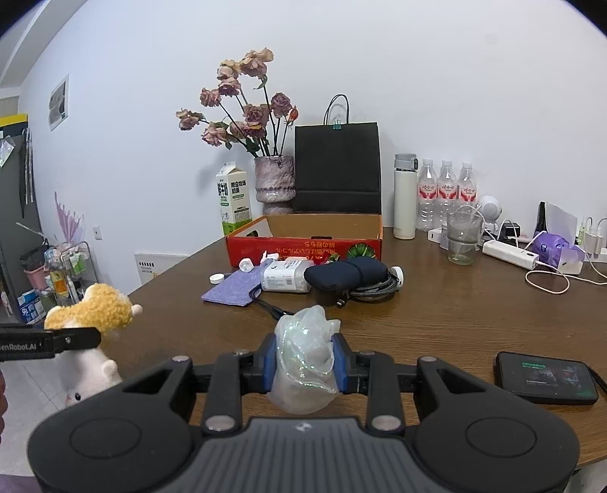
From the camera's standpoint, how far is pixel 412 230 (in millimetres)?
729

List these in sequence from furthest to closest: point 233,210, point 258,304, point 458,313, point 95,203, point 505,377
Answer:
point 95,203, point 233,210, point 258,304, point 458,313, point 505,377

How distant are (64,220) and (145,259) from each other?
101.5cm

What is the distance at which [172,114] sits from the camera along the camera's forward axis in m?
0.955

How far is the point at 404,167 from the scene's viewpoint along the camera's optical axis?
662mm

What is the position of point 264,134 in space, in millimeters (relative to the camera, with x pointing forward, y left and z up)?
(732, 116, 397)

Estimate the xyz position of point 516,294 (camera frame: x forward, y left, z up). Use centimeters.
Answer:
(41.6, -39.5, -4.0)

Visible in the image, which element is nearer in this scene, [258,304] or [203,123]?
[258,304]

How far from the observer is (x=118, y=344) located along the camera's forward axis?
36.1cm

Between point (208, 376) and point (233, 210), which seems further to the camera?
point (233, 210)

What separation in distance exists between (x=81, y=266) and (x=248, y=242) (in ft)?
4.841

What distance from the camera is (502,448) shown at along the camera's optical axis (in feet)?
0.129

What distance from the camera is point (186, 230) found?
45.66 inches

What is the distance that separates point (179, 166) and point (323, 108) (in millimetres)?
642

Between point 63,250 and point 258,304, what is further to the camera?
point 63,250

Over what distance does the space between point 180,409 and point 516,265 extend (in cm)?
70.9

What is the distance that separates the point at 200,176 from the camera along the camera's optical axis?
1.033m

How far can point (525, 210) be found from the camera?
69.9 centimetres

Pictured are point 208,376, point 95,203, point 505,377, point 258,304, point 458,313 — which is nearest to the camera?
point 208,376

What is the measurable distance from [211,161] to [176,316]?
0.764 m

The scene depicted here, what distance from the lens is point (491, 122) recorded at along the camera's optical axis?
634 millimetres

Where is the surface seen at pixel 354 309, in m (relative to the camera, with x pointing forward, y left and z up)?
(0.427, -0.076, -0.055)

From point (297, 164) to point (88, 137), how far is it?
1377 millimetres
